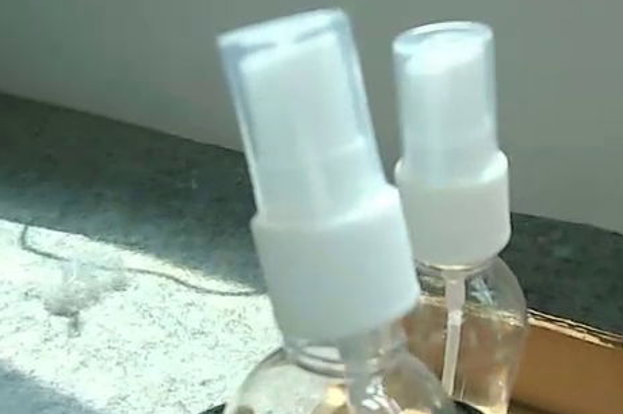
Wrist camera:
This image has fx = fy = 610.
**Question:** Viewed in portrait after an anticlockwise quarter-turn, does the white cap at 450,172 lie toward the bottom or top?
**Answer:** top

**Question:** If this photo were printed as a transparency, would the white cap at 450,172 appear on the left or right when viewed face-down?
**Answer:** left

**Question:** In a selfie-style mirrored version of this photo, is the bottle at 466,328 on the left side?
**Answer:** yes

